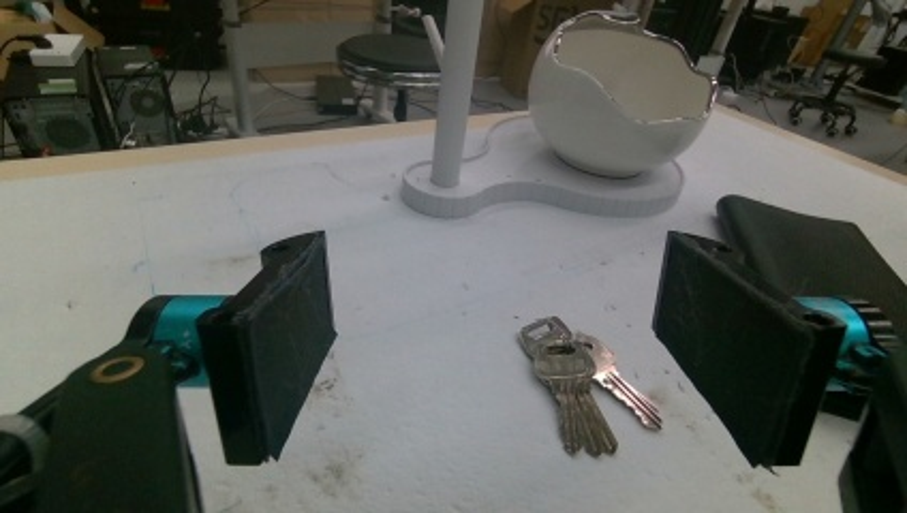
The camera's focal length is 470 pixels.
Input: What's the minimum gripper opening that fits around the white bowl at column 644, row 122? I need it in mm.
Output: Approximately 124 millimeters.
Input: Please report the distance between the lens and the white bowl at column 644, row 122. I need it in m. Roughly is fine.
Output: It's roughly 0.31 meters from the lens.
